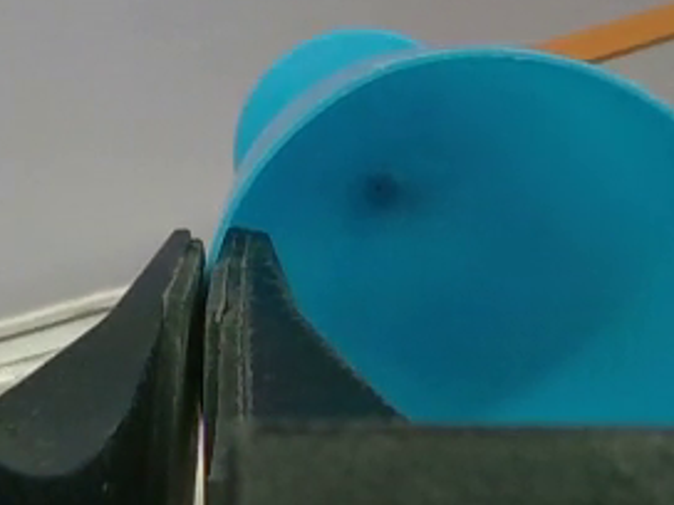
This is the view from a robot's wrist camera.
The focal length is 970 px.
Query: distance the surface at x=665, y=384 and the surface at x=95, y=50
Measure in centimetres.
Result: ~51.3 centimeters
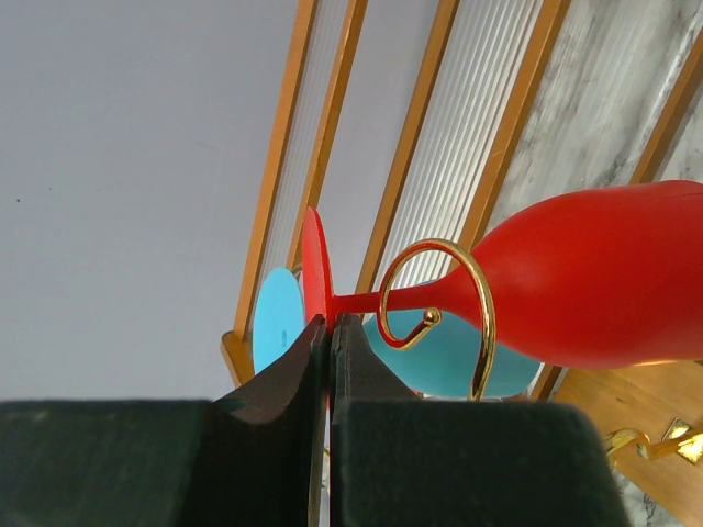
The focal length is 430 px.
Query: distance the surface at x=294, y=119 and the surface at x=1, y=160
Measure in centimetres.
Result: ~29.7 centimeters
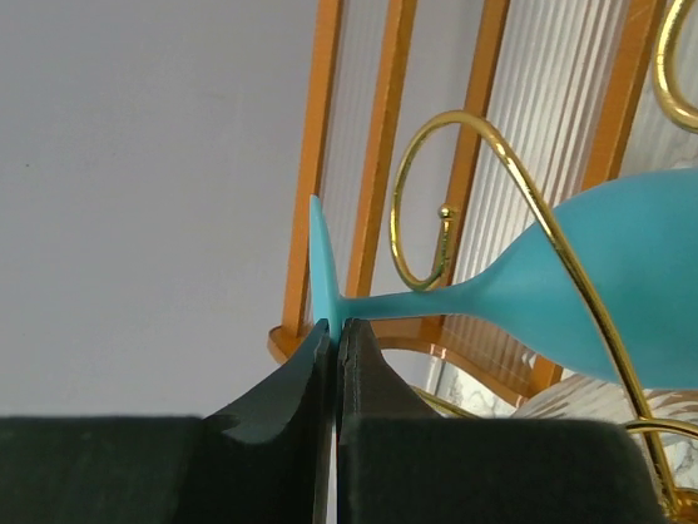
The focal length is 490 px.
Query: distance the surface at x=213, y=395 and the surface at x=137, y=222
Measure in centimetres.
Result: ~21.2 centimeters
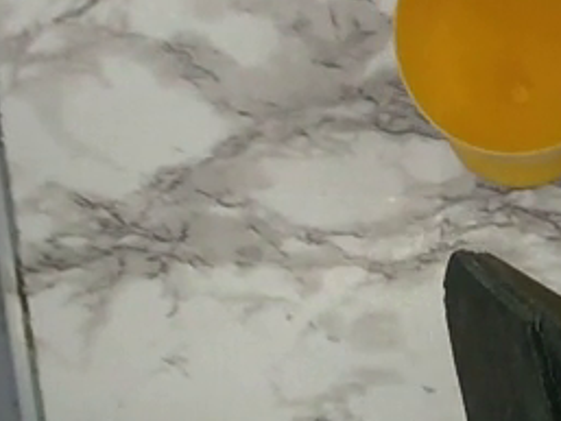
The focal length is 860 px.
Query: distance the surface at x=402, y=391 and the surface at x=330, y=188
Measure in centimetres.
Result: ~11.0 centimeters
